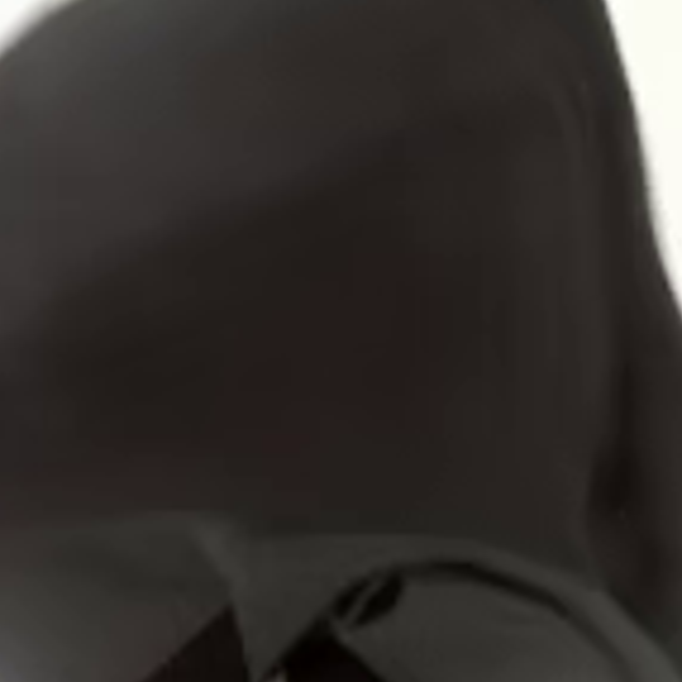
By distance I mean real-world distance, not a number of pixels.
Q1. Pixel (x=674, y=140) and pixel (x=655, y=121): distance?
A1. 0.5 centimetres

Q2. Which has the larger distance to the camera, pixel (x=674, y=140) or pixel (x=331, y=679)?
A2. pixel (x=674, y=140)

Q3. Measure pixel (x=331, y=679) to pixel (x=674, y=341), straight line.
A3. 9.1 centimetres

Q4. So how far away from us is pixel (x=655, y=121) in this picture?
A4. 19.2 centimetres

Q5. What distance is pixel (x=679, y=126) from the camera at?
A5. 19.0 centimetres

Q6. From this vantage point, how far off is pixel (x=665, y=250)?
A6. 19.7 centimetres

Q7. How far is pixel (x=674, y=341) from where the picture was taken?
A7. 20.1 centimetres

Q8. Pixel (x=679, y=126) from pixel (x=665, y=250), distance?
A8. 2.1 centimetres

